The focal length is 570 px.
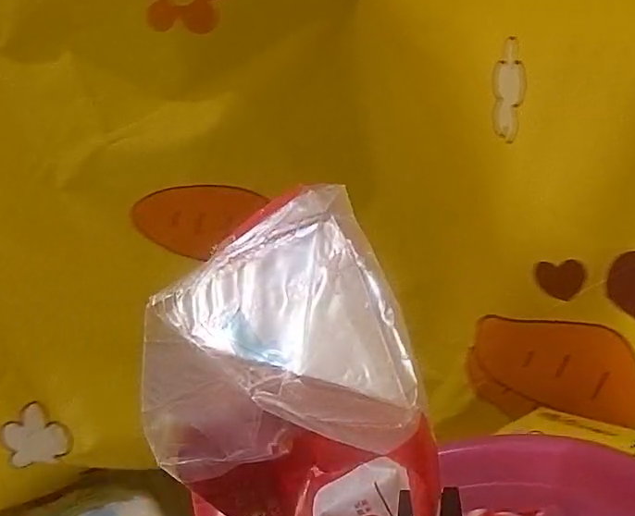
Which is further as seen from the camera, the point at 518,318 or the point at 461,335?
the point at 461,335

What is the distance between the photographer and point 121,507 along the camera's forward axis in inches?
18.42

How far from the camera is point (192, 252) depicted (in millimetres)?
544

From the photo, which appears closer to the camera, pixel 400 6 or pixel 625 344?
pixel 625 344

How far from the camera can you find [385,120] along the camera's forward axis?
51.4 cm

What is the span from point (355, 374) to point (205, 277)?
38mm

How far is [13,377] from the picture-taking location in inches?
17.22

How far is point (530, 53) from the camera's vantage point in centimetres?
33.2

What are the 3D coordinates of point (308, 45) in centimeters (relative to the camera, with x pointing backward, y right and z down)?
(-51.2, -1.4, -20.0)

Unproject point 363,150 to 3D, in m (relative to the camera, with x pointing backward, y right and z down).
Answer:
(-0.536, 0.041, -0.103)

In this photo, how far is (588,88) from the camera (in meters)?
0.299

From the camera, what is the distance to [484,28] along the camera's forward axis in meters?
0.369

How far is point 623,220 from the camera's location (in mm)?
313

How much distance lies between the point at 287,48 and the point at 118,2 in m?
0.165

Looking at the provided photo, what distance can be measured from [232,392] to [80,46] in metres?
0.489

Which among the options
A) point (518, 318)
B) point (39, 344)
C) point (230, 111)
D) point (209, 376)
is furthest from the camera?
point (230, 111)

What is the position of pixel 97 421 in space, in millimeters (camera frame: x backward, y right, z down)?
(-470, -201, 135)

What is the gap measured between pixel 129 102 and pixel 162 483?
0.368 metres

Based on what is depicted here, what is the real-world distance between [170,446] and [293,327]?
4.6 cm

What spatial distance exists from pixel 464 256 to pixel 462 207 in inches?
1.62

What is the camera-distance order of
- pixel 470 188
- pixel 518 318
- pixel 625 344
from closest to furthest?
1. pixel 625 344
2. pixel 518 318
3. pixel 470 188

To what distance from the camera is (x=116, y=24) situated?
0.474 meters
